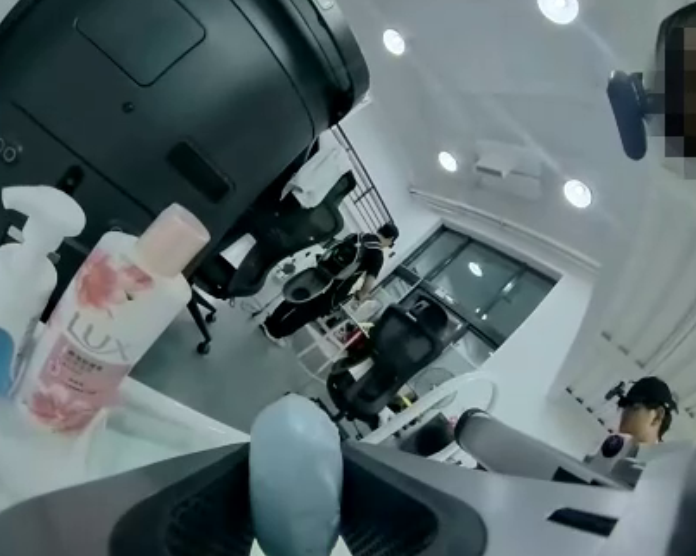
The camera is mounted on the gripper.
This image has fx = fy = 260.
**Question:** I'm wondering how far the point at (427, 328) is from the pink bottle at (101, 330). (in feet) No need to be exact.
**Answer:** 5 ft

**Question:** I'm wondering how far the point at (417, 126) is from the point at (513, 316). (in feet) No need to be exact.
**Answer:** 16 ft

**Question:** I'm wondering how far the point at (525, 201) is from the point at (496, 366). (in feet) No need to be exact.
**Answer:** 12 ft

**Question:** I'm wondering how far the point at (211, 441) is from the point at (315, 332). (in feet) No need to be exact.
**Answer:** 11 ft

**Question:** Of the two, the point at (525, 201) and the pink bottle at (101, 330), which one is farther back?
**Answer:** The point at (525, 201)

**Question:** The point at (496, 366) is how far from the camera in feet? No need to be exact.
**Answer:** 14 ft

